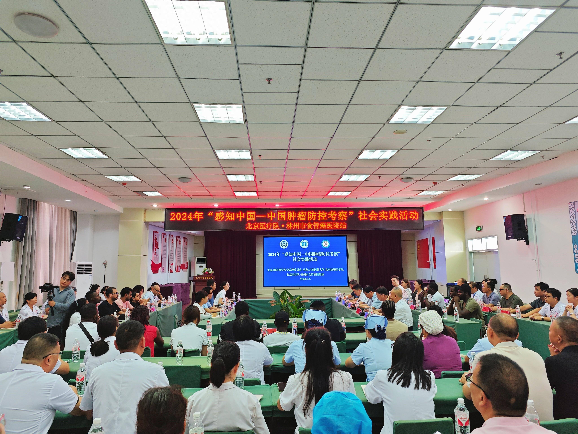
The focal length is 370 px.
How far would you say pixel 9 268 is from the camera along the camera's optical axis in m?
7.81

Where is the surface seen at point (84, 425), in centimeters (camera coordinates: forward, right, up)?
(236, -131, -133)

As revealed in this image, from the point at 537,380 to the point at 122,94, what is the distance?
456 centimetres

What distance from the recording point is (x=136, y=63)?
352cm

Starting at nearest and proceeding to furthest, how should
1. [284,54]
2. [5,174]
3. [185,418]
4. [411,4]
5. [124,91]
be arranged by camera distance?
1. [185,418]
2. [411,4]
3. [284,54]
4. [124,91]
5. [5,174]

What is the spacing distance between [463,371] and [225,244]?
12018 millimetres

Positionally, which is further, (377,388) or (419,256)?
(419,256)

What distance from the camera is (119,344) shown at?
2.41 m

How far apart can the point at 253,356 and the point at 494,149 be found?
5.35 meters

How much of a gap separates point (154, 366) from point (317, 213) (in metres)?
6.64

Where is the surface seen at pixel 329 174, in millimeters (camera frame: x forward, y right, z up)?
(7723, 848, 895)

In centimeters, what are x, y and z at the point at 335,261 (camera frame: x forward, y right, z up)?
(1172, 147, -140)

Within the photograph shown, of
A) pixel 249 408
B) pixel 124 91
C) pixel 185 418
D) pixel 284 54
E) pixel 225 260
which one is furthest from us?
pixel 225 260

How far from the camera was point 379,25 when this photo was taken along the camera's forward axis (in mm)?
3020

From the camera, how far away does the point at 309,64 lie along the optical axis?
3.58 meters

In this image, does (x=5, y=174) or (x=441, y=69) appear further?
(x=5, y=174)

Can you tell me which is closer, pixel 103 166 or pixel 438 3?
pixel 438 3

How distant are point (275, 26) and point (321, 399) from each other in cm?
274

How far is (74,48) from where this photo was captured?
3264 mm

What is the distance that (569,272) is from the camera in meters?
7.30

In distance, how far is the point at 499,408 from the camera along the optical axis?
143 centimetres

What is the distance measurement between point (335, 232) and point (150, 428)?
11.0 m

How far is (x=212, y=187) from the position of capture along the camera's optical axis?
8.78 m
